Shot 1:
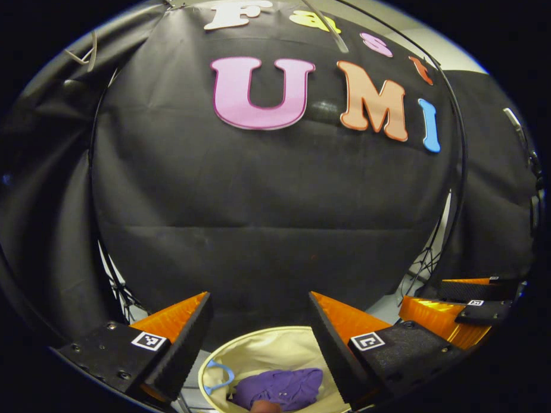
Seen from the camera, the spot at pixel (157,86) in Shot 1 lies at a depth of 13.0 in.
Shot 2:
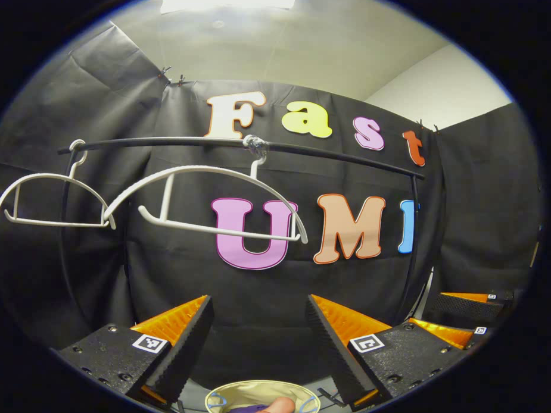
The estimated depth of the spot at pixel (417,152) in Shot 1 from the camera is 20.3 in.
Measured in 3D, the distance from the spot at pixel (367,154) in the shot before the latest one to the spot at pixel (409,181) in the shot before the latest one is 8.3 in.
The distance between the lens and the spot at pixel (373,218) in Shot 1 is 21.4 in.
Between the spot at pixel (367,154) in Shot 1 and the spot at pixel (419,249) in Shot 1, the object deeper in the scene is the spot at pixel (419,249) in Shot 1.
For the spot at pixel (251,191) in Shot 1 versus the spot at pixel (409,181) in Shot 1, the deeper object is the spot at pixel (409,181) in Shot 1.
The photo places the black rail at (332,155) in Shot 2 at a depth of 13.4 in.
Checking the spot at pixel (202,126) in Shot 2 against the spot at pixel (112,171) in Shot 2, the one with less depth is the spot at pixel (112,171) in Shot 2.
